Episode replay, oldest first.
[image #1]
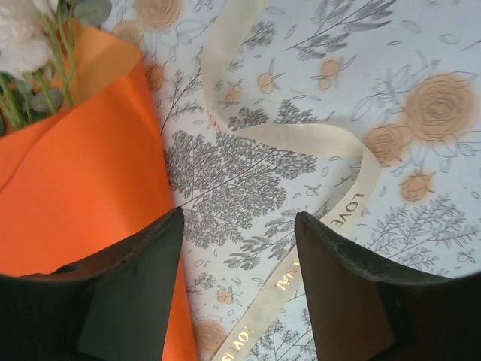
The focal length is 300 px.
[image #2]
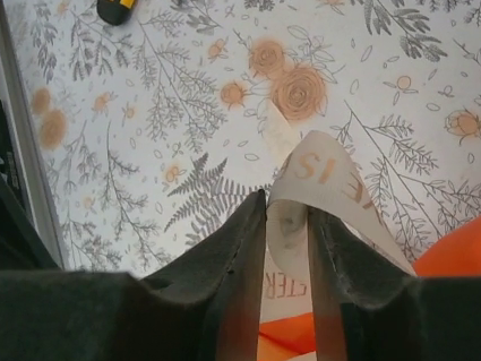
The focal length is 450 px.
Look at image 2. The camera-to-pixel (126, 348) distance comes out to thirty-five millimetres.
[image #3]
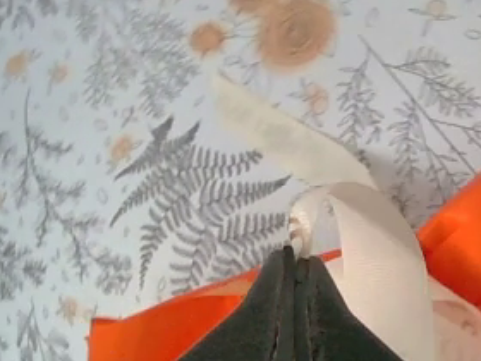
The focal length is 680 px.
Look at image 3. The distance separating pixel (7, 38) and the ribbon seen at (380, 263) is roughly three hundred seventy-five millimetres.
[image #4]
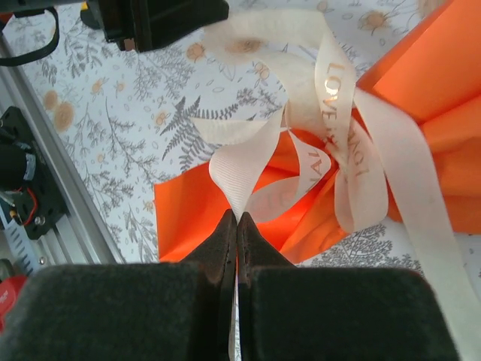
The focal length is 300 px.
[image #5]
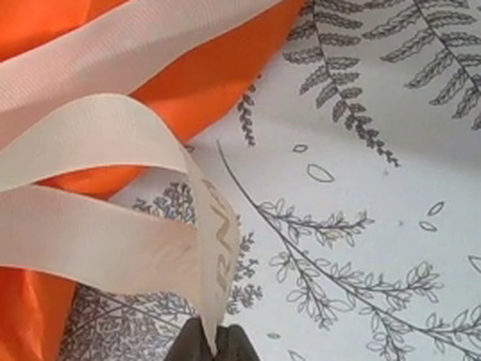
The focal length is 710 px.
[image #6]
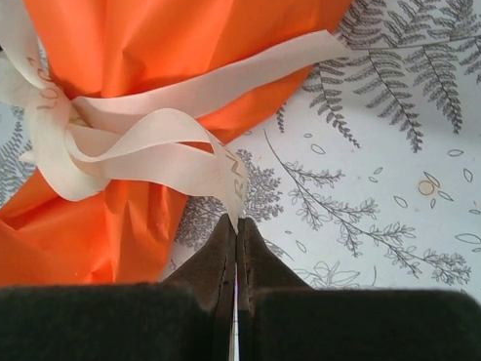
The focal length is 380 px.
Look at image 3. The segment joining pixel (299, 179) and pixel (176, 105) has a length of ninety-four millimetres.
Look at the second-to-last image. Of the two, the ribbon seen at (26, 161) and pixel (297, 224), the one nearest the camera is the ribbon seen at (26, 161).
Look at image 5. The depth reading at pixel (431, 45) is one hundred eighty-nine millimetres.
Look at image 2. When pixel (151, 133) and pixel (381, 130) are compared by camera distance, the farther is pixel (151, 133).
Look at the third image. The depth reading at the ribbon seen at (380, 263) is one hundred eighty-four millimetres.
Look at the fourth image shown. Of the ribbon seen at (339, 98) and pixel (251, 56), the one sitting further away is pixel (251, 56).
